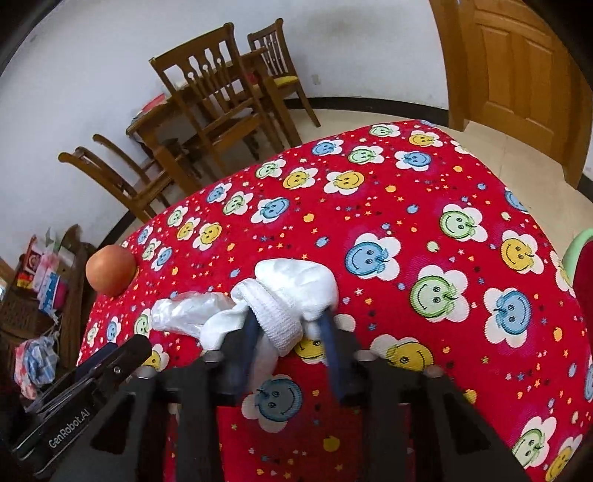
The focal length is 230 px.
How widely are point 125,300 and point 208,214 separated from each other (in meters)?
0.152

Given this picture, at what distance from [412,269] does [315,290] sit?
62 mm

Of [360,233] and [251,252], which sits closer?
[360,233]

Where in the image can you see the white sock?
(297, 293)

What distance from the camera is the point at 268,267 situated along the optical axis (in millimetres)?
130

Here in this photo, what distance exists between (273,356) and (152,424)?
7.1 cm

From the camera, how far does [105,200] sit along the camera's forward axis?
1.697 meters

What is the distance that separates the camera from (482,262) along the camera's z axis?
106 mm

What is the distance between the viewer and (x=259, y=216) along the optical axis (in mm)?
210

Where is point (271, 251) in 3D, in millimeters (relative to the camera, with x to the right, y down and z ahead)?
(-15, -2, 178)

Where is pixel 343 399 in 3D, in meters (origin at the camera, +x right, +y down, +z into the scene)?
(0.017, 0.047, 0.062)

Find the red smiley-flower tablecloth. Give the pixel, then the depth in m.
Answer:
[426, 223], 0.140 m

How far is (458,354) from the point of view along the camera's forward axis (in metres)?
0.086

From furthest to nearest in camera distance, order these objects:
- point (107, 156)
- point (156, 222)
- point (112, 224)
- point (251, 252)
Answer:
point (112, 224)
point (107, 156)
point (156, 222)
point (251, 252)

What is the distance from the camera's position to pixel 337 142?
242 millimetres

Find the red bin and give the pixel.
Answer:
(582, 267)

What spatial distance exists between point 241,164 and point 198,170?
37.6cm

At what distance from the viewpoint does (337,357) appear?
76 millimetres

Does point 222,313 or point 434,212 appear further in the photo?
point 434,212

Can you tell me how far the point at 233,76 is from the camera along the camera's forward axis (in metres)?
0.815
